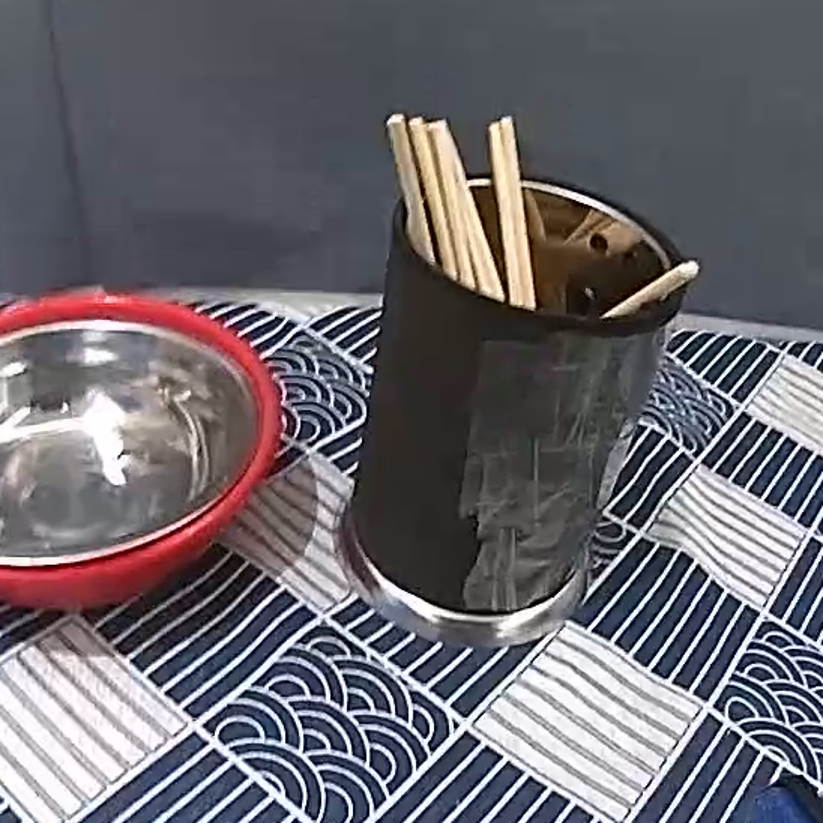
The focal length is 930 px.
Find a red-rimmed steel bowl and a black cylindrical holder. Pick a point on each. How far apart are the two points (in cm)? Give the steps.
Red-rimmed steel bowl: pixel (66, 452), depth ≈ 41.1 cm
Black cylindrical holder: pixel (500, 419), depth ≈ 30.4 cm
Difference in the image plane ≈ 18.3 cm
Depth difference = 41.1 - 30.4 = 10.7 cm
Straight-line distance = √(difference in the image plane² + depth difference²) = √(18.3² + 10.7²) = 21.2 cm
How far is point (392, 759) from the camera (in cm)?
34.5
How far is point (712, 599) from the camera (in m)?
0.415
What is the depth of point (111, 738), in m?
0.337
